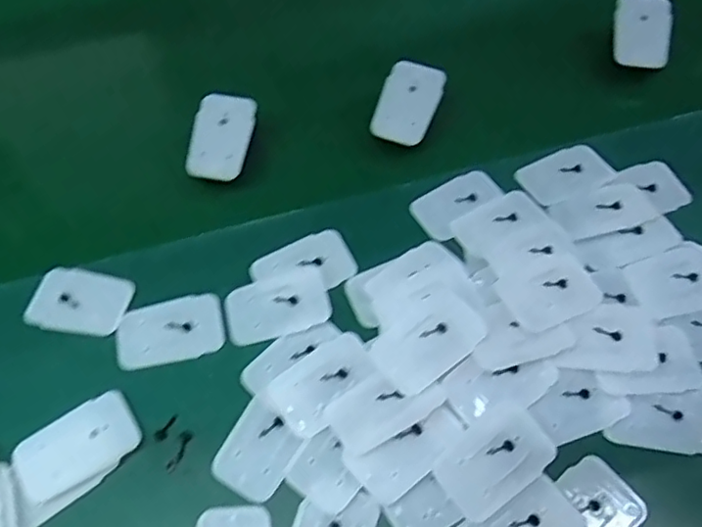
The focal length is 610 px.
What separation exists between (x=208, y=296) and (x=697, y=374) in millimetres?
332

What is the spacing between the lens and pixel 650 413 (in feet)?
1.250

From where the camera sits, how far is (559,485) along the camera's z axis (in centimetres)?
36.0

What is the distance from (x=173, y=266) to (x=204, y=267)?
22mm

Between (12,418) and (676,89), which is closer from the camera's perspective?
(12,418)

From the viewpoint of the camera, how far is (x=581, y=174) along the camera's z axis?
0.480 m

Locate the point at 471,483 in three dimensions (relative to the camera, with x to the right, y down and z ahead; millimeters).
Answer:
(71, 129, 358)

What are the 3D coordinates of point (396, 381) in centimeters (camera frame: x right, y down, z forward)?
(2.8, 7.4, 38.2)

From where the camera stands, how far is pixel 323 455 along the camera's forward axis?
367mm

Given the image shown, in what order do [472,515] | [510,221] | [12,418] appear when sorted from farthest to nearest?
1. [510,221]
2. [12,418]
3. [472,515]

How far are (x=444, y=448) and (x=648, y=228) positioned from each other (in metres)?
0.225

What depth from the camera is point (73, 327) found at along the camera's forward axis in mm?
422

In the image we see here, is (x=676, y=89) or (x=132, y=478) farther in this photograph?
(x=676, y=89)

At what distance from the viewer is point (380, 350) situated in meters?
0.397

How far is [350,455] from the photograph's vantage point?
14.40 inches

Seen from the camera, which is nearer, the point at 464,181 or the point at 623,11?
the point at 464,181

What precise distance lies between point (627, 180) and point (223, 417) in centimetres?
34.4

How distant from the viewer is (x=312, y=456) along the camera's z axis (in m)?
0.368

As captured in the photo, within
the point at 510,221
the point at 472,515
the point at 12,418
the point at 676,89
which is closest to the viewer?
the point at 472,515

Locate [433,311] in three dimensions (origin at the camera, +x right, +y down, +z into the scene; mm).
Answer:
(54, 31, 398)

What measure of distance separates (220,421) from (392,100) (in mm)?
289

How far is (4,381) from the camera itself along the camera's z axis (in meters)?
0.408

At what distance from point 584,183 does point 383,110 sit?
0.560 ft
